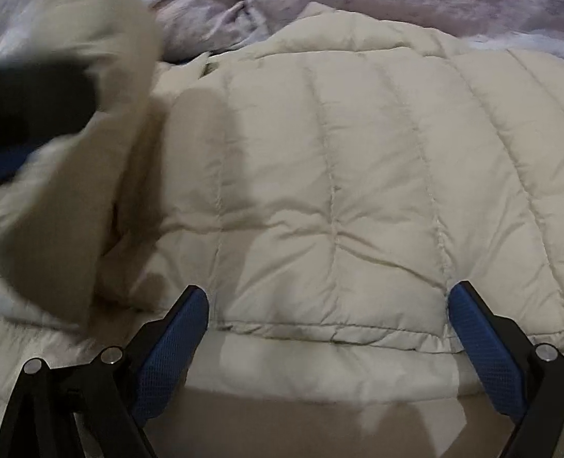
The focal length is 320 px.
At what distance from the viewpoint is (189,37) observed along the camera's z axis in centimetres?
27.0

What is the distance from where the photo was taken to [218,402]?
3.64 inches

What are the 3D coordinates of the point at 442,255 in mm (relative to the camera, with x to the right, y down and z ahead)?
(57, 11, 105)

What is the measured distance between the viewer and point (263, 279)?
0.378 ft

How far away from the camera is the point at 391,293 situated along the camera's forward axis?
10.2cm

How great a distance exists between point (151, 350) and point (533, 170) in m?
0.154

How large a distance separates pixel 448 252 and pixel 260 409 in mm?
85

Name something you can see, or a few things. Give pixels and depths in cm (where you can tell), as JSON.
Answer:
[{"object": "sleeve", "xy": [120, 97]}, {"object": "jacket", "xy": [380, 185], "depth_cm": 12.1}]

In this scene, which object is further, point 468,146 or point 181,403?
point 468,146

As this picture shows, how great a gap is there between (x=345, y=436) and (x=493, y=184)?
10.8cm

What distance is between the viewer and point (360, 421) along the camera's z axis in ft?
0.274

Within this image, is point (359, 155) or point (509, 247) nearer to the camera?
point (509, 247)

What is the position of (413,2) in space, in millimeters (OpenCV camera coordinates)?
(108, -195, 207)

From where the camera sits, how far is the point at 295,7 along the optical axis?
0.245 m

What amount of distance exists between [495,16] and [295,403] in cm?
32.0

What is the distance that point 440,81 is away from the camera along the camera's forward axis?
14.9 centimetres

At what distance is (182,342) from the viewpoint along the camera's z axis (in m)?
0.092

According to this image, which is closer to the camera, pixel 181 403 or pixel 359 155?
pixel 181 403
